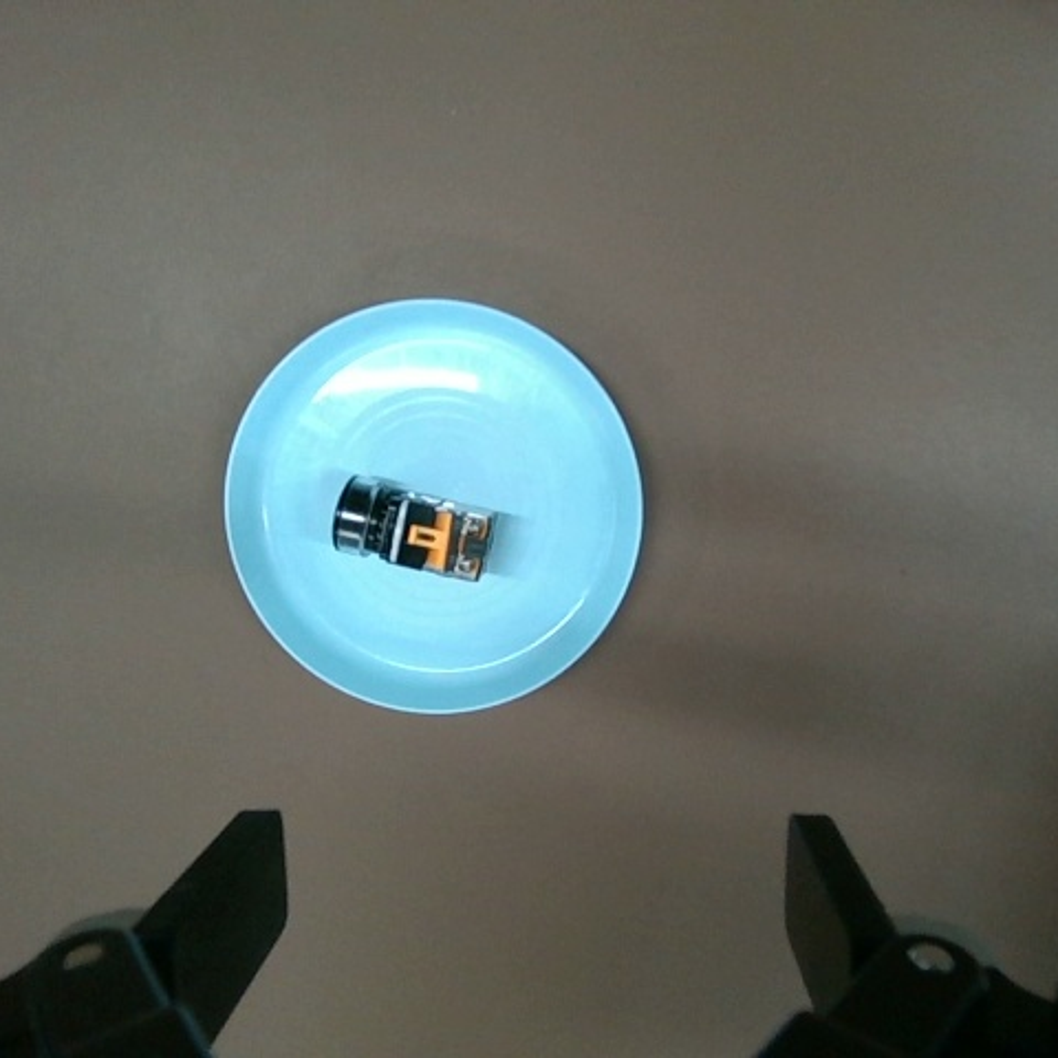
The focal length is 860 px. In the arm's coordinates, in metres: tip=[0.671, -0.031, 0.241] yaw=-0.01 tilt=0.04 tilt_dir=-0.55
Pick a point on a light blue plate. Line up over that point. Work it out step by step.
Light blue plate: pixel (446, 397)
Going straight down, the gripper lands at: (549, 616)
Gap right in the picture ~ -0.044 m
Gap up in the picture ~ 0.102 m
Picture right, in the arm's axes = (cos(yaw), sin(yaw)) = (cos(-0.01), sin(-0.01)) = (1.000, -0.010)
Picture up, in the arm's axes = (-sin(yaw), cos(yaw)) = (0.010, 1.000)
Move = gap right * picture right + gap up * picture up = -0.044 * (1.000, -0.010) + 0.102 * (0.010, 1.000) = (-0.043, 0.102) m
Target = tip + move = (0.671, -0.031) + (-0.043, 0.102) = (0.628, 0.071) m
Distance to move = sqrt((-0.043)**2 + 0.102**2) = 0.111 m
Lined up before the move (within 0.02 m)? 0.111 >= 0.02, so no
